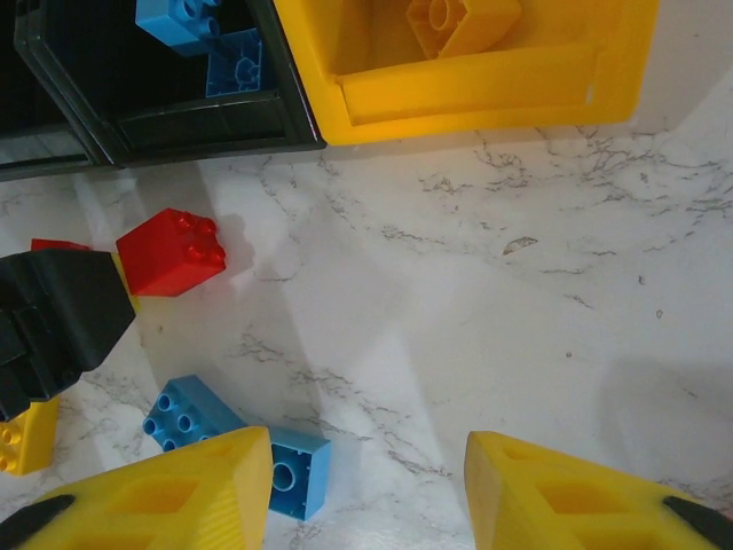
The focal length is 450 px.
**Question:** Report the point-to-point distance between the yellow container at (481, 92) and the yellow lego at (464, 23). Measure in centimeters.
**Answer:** 3.5

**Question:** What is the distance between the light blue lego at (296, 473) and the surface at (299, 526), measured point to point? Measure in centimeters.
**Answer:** 4.1

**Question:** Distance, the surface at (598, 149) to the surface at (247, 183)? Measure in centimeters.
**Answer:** 17.2

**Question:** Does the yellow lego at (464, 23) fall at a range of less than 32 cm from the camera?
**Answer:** yes

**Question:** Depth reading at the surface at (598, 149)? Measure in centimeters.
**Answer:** 18.6

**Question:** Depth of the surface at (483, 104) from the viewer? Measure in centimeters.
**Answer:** 17.0

